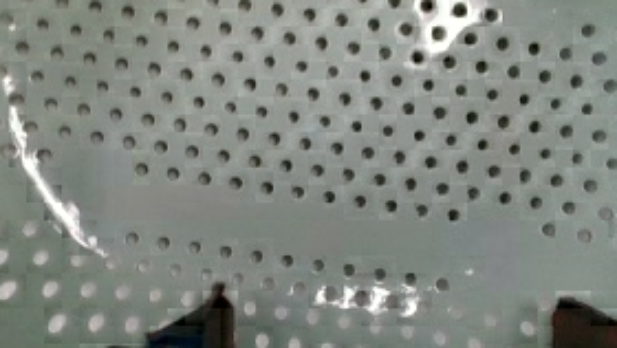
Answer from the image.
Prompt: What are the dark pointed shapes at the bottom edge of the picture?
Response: Probably the gripper's fingertips

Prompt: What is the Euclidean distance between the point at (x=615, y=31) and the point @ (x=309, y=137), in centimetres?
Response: About 8.3 centimeters

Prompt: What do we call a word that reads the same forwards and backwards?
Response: It is called a palindrome, and "level" is one example.

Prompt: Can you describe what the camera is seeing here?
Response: The view is filled by a shiny grey surface covered in rows of small round holes, with bright glare in a few places. Two dark pointed shapes, probably the gripper's fingers, poke in along the bottom edge.

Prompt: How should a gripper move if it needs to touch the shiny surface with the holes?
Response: It should approach slowly and press lightly, so the hard surface isn't scratched or knocked.

